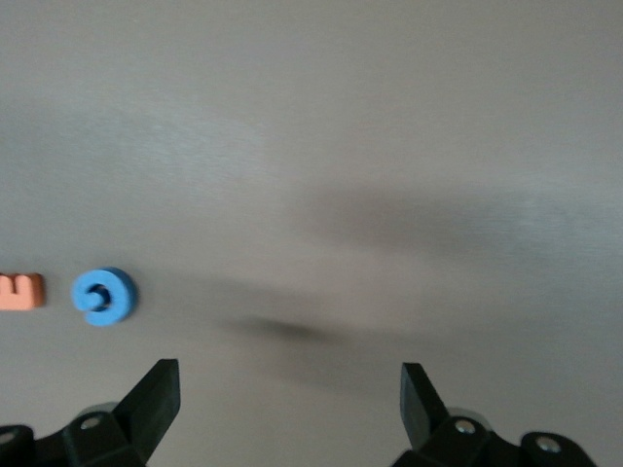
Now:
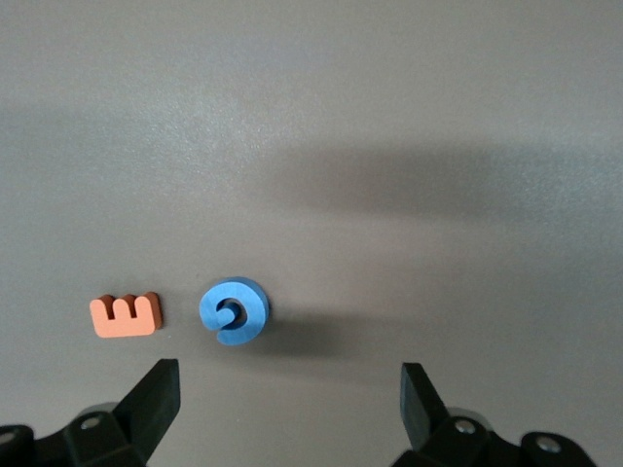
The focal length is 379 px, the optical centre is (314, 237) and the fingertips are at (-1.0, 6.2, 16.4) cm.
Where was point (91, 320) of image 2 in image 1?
out of view
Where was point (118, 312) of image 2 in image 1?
[2, 288]
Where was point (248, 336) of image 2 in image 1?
[114, 319]
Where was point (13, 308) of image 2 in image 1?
out of view
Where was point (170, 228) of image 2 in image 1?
[57, 219]
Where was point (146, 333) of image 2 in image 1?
[23, 308]
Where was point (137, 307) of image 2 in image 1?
[18, 285]
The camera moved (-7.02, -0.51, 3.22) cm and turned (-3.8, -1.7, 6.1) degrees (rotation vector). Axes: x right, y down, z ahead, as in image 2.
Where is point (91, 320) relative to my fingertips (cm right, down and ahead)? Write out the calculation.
In image 1: out of view, so can't triangulate
Estimated depth ≈ 19.4 cm
Right of the camera = (x - centre x) × depth / focal length = (91 - 314) × 19.4 / 379 = -11.4 cm
Down from the camera = (y - centre y) × depth / focal length = (320 - 237) × 19.4 / 379 = 4.2 cm
From the fingertips = (right, down, depth) - fingertips = (-11.4, 4.2, 19.4) - (-1.0, 6.2, 16.4) = (-10.4, -2.0, 3.0) cm
If I closed now, would that point be between the fingertips? no
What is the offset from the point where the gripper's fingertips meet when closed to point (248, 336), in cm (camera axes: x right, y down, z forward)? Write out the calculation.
In image 1: (114, 319)
Lens distortion: small
With the camera's turn undone = (114, 319) rotated by (3.8, 1.7, -6.1) degrees = (139, 312)
Parallax in x = 139 - 248 = -109 px
Pixels from centre = 139 - 314 = -175 px
Depth = (focal length × move right - pixels from centre × move ahead) / parallax = (379 × (-7.02) - (-175) × 3.22) / (-109) = (-2660.58 - (-563.5)) / (-109) = -2097.08 / (-109) = 19.2 cm
Right of the camera = (x - centre x) × depth / focal length = (248 - 314) × 19.2 / 379 = -3.3 cm
Down from the camera = (y - centre y) × depth / focal length = (336 - 237) × 19.2 / 379 = 5.0 cm
From the fingertips = (right, down, depth) - fingertips = (-3.3, 5.0, 19.2) - (-1.0, 6.2, 16.4) = (-2.3, -1.2, 2.8) cm
If I closed now, would that point be between the fingertips? no
